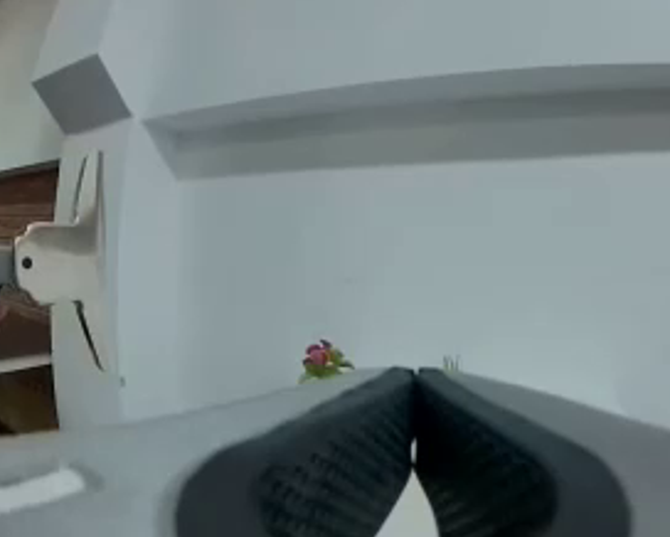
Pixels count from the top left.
The z-distance from the camera to the point at (117, 355) is one hundred three centimetres.
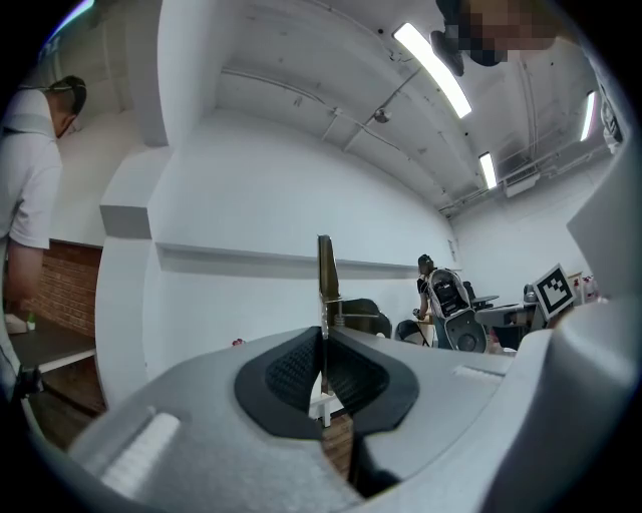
The z-distance from the camera to the point at (378, 279) is one hundred seventy-five centimetres.
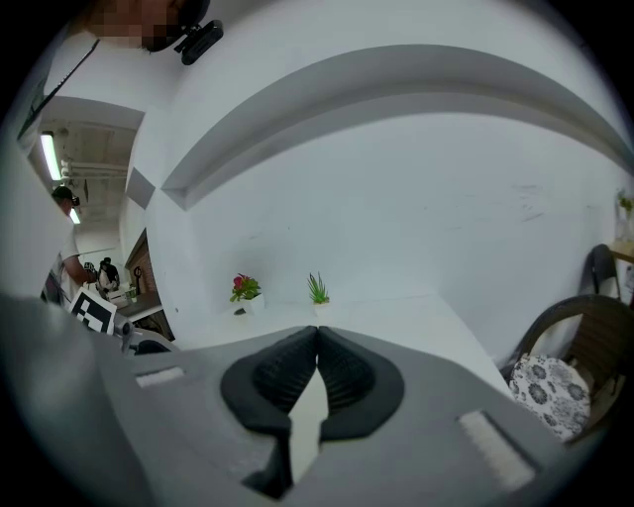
The z-distance from the camera to the point at (370, 318) is thirty-seven centimetres.
